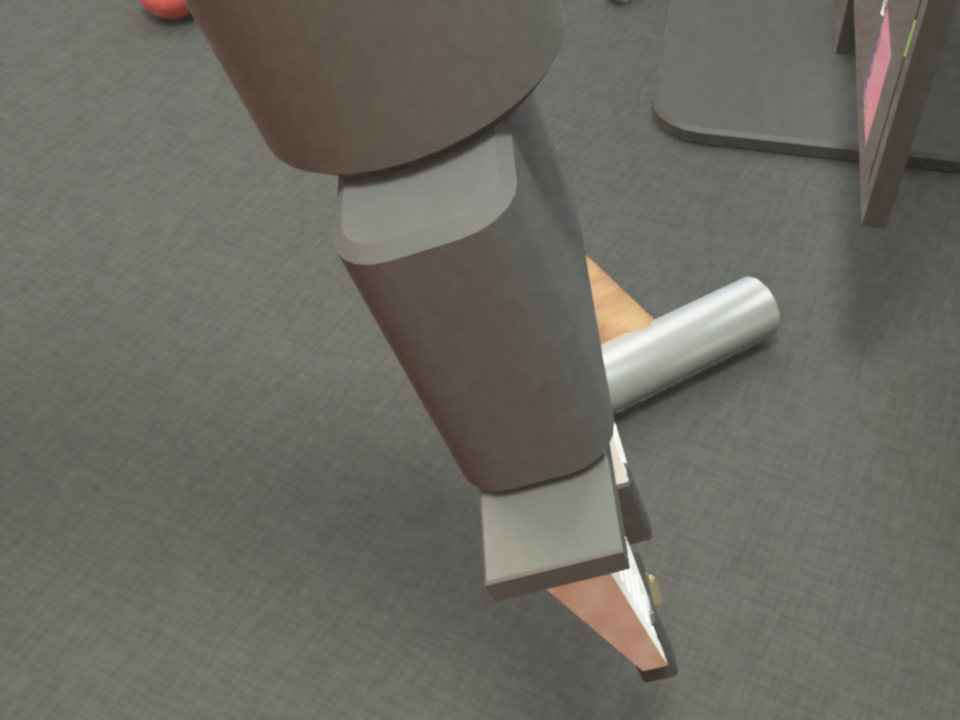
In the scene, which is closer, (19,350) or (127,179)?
(19,350)

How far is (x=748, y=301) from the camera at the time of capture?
46.5cm

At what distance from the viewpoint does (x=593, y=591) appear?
21.9cm

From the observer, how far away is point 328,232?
0.536m

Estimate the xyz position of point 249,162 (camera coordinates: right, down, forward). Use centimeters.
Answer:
(-11.2, -9.6, 57.3)

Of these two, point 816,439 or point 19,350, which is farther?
point 19,350

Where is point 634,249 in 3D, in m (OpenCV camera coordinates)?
(0.069, -0.049, 0.527)

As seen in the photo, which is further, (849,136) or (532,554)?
(849,136)

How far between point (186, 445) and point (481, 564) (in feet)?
0.410

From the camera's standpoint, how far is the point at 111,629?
0.393m

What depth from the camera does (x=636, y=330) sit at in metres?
0.455

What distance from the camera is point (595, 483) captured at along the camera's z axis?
20.1cm

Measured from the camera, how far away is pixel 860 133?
430mm

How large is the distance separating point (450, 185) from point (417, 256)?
0.041 feet

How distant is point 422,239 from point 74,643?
0.915 feet

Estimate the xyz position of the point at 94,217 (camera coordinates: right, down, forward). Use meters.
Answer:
(-0.178, -0.066, 0.544)

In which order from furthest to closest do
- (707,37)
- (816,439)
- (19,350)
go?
(707,37) > (19,350) > (816,439)

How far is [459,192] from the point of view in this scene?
0.170 m

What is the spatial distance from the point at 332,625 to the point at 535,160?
23.6 centimetres

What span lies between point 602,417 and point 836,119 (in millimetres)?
429

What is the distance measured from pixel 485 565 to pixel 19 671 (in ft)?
0.813

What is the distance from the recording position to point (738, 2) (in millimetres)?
658

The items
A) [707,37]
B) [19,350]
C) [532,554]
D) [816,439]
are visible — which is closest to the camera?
[532,554]
